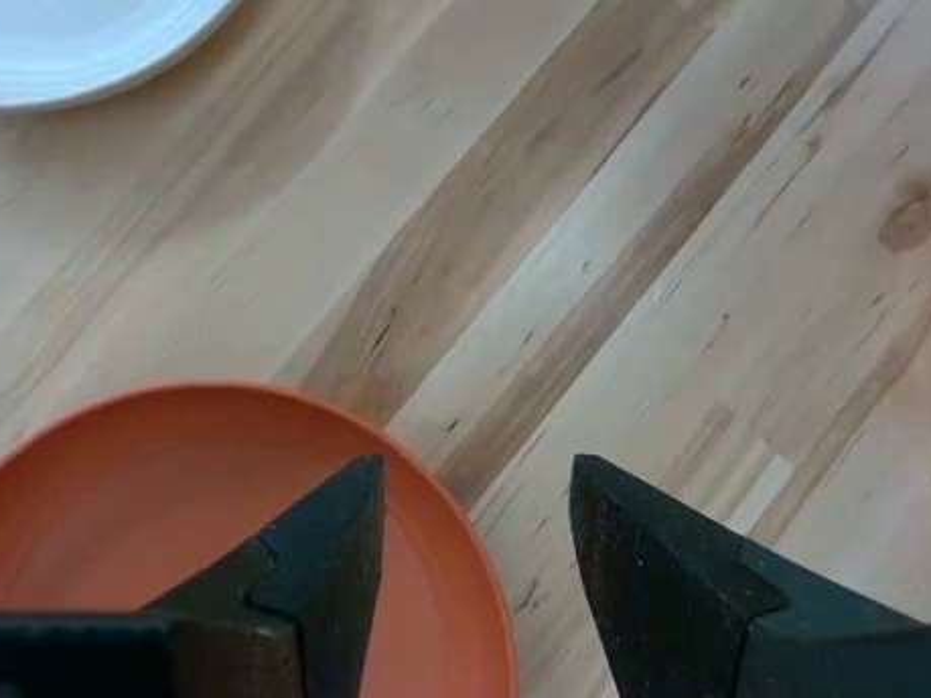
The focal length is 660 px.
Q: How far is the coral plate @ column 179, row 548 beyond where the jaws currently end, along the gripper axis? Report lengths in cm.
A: 10.3
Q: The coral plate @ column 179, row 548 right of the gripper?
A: No
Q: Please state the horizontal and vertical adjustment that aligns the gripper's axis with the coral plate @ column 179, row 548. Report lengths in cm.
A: left: 9.9, then down: 8.5
